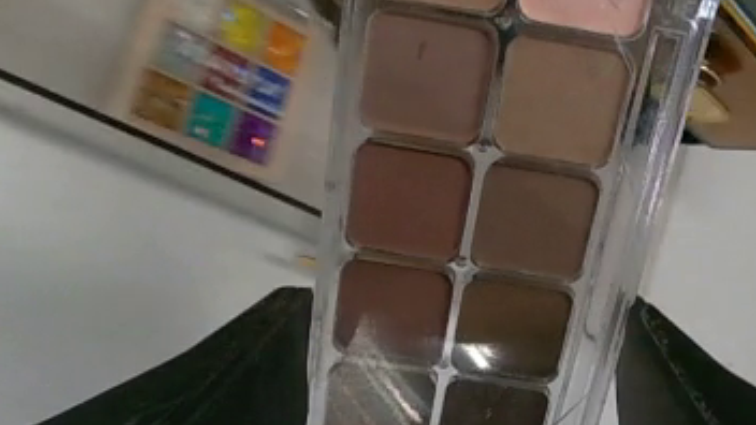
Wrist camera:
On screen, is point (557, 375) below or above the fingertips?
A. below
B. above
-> A. below
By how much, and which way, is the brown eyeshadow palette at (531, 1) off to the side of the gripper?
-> 0.011 m to the right
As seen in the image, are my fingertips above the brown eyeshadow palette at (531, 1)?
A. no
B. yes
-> A. no
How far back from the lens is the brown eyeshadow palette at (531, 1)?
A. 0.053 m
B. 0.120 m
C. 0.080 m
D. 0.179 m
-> B. 0.120 m
